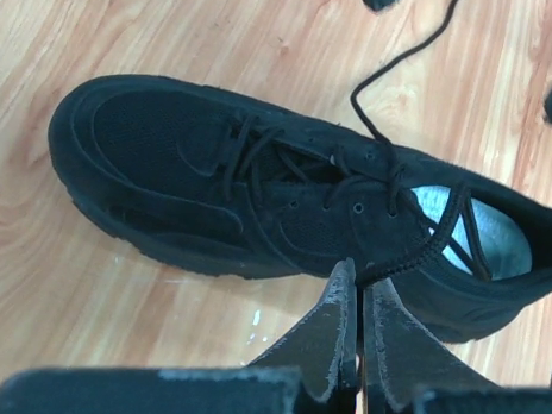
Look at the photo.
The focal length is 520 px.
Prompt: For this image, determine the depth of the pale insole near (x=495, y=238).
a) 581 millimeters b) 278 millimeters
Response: b) 278 millimeters

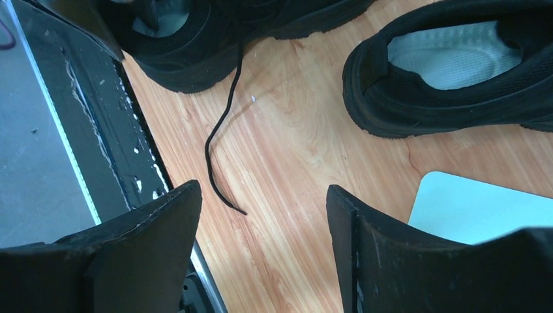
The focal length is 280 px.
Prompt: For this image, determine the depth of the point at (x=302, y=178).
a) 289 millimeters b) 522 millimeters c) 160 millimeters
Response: a) 289 millimeters

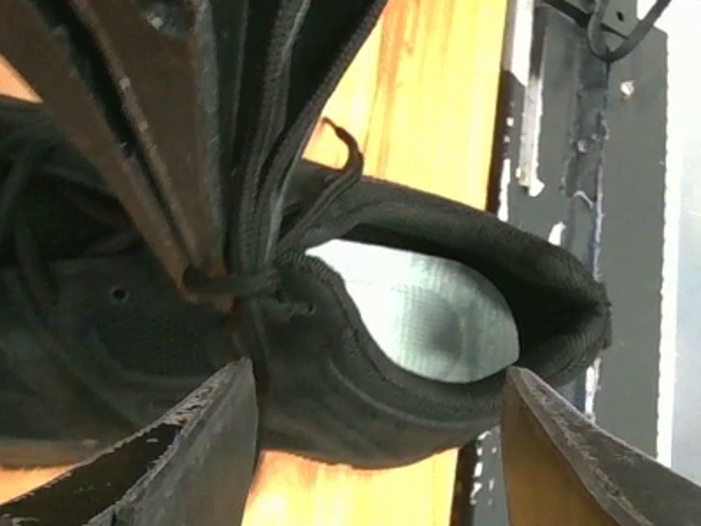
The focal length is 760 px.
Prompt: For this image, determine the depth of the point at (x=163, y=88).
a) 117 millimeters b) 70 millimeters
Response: a) 117 millimeters

